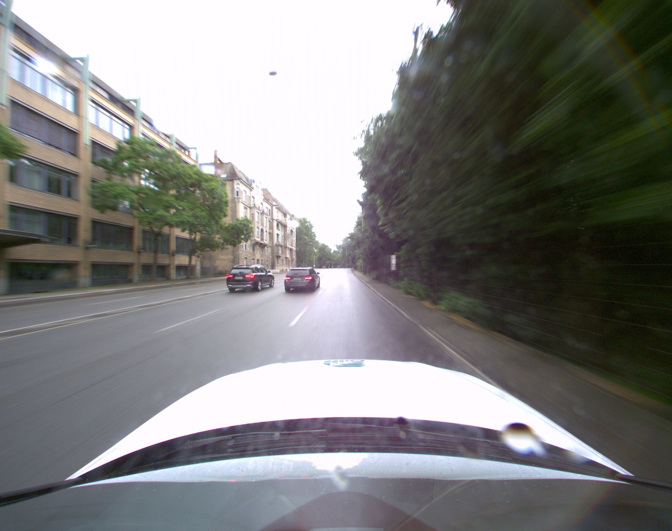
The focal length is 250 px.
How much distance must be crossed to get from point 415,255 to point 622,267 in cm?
496

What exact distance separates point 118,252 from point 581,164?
36861 millimetres

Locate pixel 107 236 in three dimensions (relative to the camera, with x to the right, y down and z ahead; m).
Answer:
(-25.10, -2.94, 27.07)

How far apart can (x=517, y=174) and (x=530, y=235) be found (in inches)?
33.4

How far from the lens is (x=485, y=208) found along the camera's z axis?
355cm

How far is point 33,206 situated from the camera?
2028cm

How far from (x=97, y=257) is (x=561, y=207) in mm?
35309

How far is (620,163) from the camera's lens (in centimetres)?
189

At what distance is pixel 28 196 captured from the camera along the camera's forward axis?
20.0 metres

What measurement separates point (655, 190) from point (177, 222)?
28543mm

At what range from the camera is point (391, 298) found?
1030 centimetres

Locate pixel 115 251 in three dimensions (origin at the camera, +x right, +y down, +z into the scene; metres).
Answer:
(-24.53, -1.31, 27.41)

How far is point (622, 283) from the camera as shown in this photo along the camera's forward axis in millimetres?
3189

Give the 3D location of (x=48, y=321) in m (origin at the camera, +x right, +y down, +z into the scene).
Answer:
(-8.59, 1.66, 7.39)

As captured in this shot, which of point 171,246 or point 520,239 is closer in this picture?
point 520,239

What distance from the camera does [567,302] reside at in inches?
160

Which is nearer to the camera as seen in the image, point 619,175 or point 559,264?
point 619,175

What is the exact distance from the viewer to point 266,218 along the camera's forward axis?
60557 mm

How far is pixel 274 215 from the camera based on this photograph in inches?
2780

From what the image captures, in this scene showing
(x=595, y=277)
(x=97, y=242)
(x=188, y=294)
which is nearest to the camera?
(x=595, y=277)

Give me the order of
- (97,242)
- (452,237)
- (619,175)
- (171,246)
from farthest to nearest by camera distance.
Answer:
1. (171,246)
2. (97,242)
3. (452,237)
4. (619,175)

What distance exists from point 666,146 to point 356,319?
6.06m

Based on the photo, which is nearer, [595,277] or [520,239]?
[595,277]
